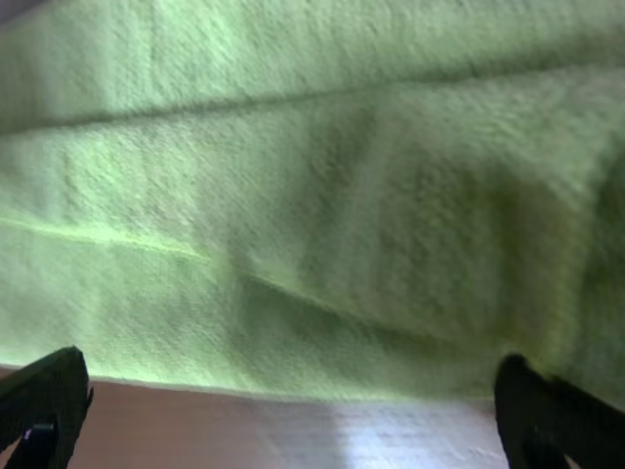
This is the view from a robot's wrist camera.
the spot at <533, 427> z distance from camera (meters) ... 0.084
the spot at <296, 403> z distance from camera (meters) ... 0.129
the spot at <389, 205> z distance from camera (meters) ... 0.107
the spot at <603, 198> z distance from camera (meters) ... 0.093
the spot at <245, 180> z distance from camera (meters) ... 0.127
